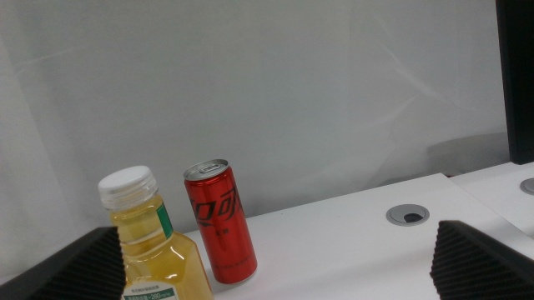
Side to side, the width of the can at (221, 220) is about 5.3 cm.
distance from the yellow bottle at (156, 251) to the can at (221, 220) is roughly 14.4 cm
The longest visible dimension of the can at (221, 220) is 15.3 cm.
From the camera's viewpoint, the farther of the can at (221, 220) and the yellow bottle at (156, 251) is the can.
